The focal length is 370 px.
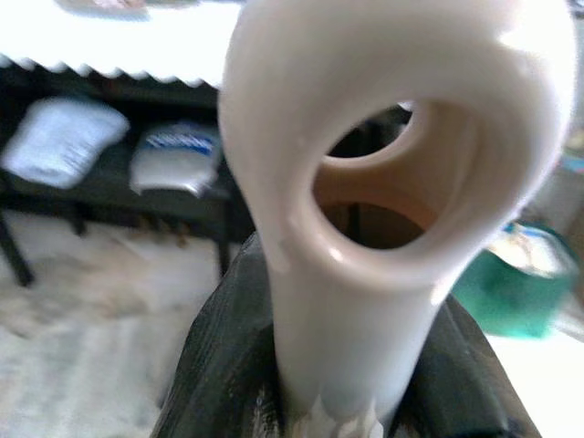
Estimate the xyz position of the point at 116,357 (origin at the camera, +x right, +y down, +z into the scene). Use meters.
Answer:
(-0.439, 0.340, 0.893)

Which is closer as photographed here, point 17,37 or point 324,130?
point 324,130

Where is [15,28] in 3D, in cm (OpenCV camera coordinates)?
(-52.2, -35.0, 68.2)

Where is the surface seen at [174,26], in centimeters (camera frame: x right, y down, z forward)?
(-21.3, -33.6, 64.2)

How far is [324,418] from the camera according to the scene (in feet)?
0.199

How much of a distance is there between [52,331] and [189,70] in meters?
0.753

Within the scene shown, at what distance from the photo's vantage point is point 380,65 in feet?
0.165

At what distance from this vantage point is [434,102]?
65 mm

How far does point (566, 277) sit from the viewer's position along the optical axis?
2.956ft

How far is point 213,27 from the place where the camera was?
636 millimetres

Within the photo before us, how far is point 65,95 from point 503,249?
3.687 ft

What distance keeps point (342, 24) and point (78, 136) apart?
876mm

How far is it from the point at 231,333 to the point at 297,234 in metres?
0.020

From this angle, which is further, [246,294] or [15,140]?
[15,140]

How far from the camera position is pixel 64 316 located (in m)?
0.976

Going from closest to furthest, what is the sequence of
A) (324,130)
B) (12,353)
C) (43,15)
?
(324,130) < (43,15) < (12,353)

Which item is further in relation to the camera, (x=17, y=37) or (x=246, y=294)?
(x=17, y=37)

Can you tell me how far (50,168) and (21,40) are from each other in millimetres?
239

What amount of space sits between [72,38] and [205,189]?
14.32 inches

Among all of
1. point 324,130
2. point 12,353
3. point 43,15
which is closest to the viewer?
point 324,130

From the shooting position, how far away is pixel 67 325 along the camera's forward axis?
3.126 ft

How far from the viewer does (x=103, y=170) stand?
30.31 inches

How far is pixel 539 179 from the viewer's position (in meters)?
0.061
